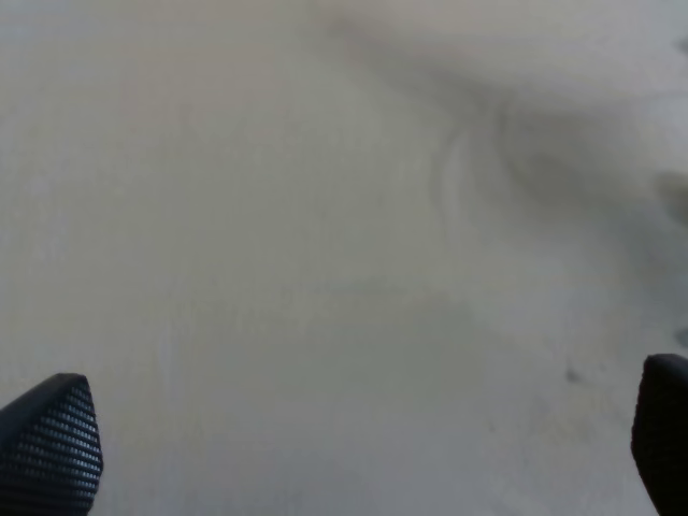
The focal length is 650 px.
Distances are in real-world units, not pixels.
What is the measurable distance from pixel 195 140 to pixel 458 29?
0.27 meters

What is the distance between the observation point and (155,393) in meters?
0.36

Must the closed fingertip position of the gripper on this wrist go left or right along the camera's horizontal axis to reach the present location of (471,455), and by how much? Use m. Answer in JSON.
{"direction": "right", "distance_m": 0.065}

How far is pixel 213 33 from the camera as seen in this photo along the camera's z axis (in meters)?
0.55

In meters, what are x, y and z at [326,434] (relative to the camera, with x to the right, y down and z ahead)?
(-0.012, 0.097, 0.363)

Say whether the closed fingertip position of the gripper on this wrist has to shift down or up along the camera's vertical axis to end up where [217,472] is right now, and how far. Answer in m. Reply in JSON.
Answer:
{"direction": "down", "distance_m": 0.083}

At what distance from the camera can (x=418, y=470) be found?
357 mm

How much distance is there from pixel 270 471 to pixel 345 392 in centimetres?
6.1

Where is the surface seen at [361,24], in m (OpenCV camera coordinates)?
(0.013, -0.207, 0.578)

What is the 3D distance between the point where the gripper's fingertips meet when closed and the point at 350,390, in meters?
0.26

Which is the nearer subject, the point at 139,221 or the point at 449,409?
the point at 449,409

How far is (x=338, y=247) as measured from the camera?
43.8 cm

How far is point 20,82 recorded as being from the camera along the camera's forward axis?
493 mm

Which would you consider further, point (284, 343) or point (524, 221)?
point (524, 221)

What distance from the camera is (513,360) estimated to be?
0.40m

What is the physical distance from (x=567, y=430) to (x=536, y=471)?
33 millimetres

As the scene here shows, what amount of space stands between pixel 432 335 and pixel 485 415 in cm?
5.7

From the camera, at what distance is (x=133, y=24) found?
1.788ft

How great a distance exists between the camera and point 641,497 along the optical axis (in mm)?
364

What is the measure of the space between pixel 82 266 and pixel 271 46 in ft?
0.82

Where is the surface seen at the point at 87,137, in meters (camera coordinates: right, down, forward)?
(-0.184, -0.087, 0.470)

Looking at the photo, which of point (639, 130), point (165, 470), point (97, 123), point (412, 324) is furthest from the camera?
point (639, 130)

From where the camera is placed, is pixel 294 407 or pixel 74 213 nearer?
pixel 294 407

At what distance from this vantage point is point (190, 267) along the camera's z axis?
1.365 ft

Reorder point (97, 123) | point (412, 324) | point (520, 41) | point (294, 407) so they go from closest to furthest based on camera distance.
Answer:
1. point (294, 407)
2. point (412, 324)
3. point (97, 123)
4. point (520, 41)

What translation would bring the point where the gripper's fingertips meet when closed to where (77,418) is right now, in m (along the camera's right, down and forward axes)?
(-0.049, -0.001, -0.008)

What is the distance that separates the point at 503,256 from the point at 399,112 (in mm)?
150
